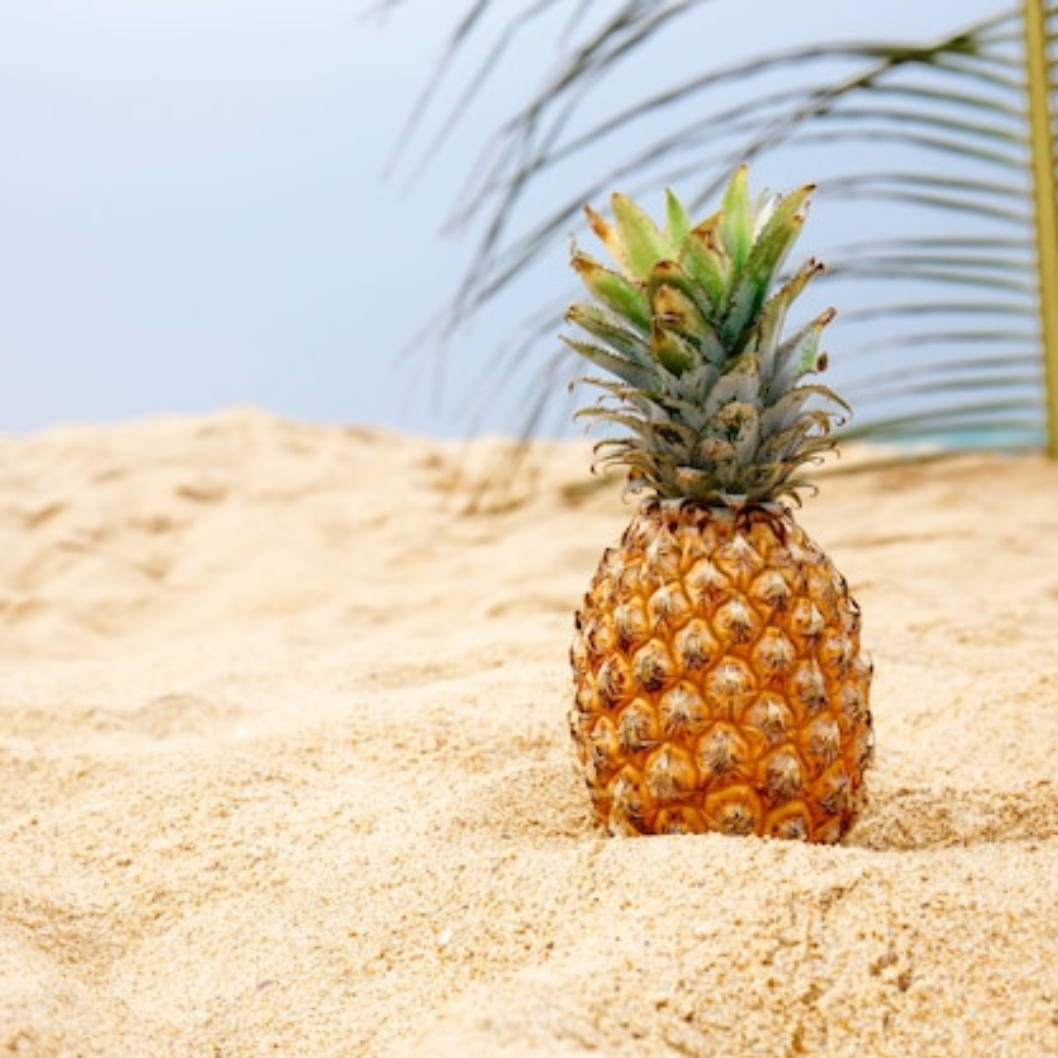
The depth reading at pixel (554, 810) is 1053 mm.
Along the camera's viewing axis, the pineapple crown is 957 mm out.
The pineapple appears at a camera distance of 961 mm.
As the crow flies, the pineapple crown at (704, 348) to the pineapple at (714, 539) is 80 mm.
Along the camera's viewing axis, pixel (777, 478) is 973 mm out.
